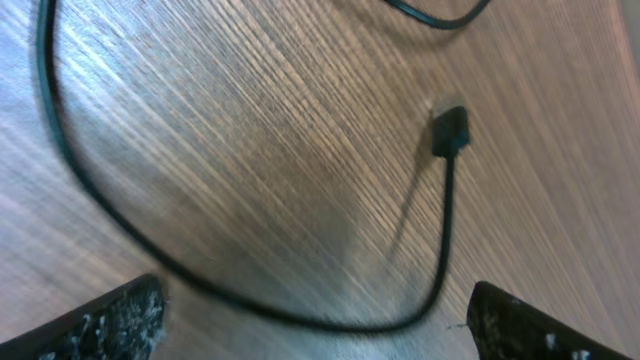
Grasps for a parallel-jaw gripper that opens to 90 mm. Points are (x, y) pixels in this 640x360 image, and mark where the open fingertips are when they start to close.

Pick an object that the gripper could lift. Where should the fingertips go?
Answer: [[391, 119], [483, 145]]

